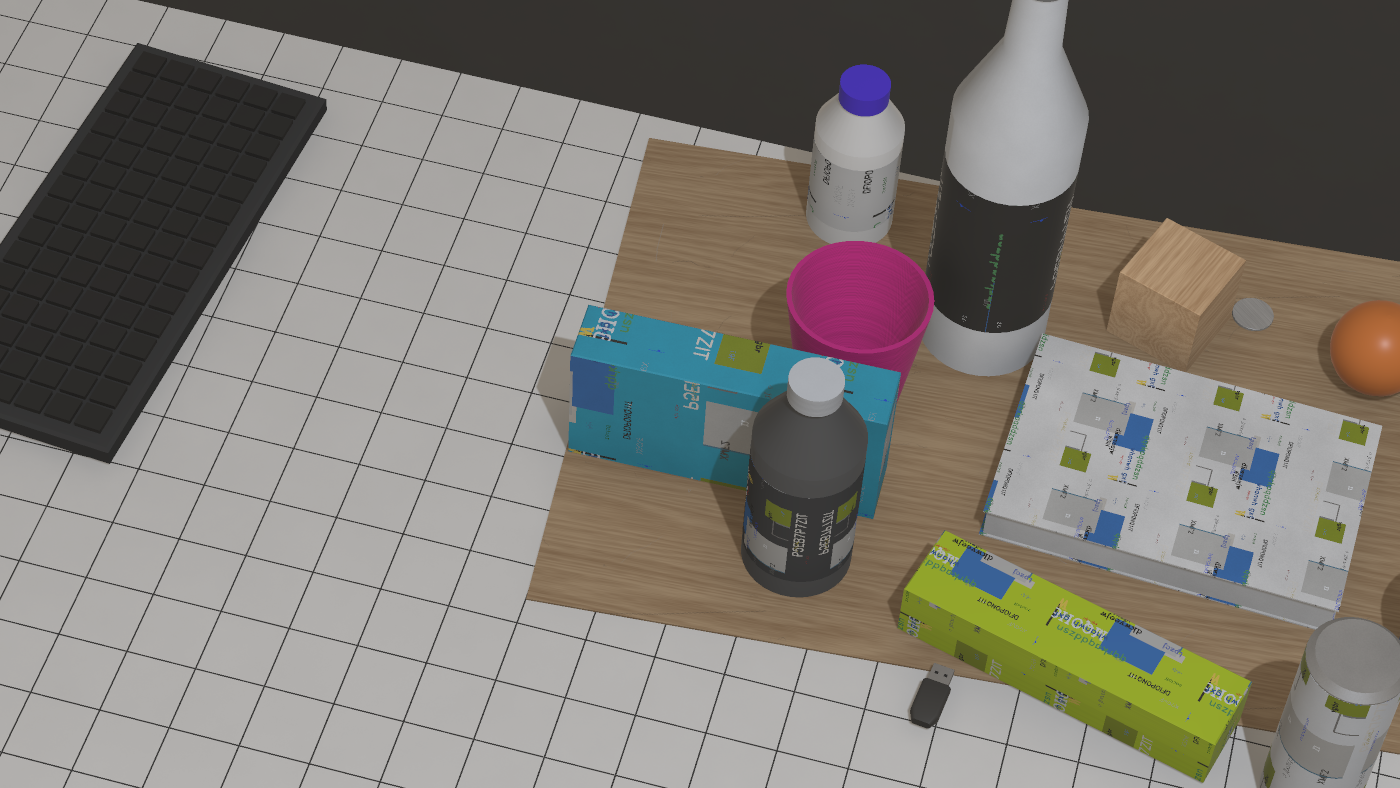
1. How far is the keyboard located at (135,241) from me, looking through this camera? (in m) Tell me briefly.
The camera is 1.86 metres from the keyboard located at (135,241).
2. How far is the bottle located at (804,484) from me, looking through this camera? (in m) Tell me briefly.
The camera is 1.66 metres from the bottle located at (804,484).
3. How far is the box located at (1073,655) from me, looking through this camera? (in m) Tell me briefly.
The camera is 1.68 metres from the box located at (1073,655).
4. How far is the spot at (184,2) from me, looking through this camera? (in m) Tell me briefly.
The camera is 2.49 metres from the spot at (184,2).
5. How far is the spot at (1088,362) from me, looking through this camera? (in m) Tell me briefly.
The camera is 1.83 metres from the spot at (1088,362).
